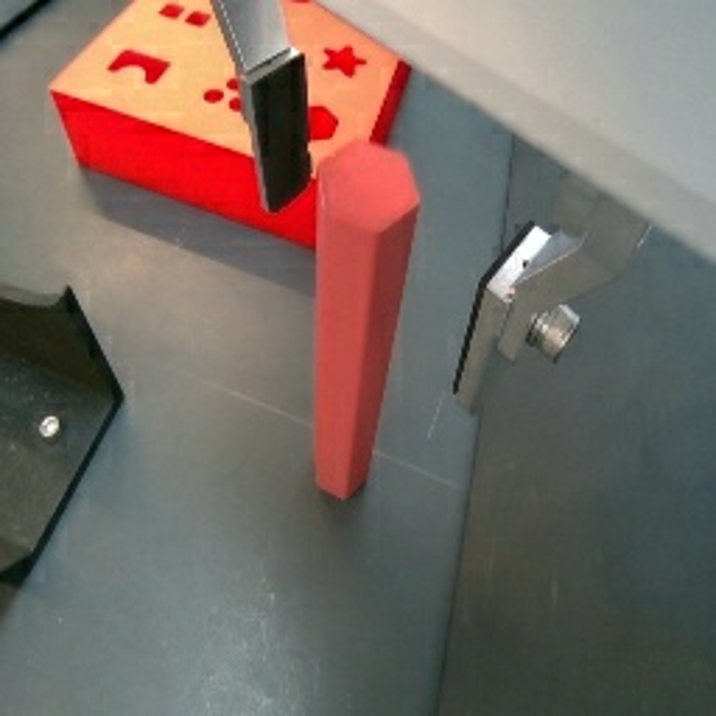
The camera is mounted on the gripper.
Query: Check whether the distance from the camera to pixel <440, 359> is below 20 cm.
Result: No
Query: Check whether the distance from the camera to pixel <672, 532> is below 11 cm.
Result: No
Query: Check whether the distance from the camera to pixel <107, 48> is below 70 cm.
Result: Yes
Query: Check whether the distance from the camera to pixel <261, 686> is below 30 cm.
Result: Yes
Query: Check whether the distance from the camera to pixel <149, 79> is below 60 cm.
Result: Yes
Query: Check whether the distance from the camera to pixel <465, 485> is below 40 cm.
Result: Yes
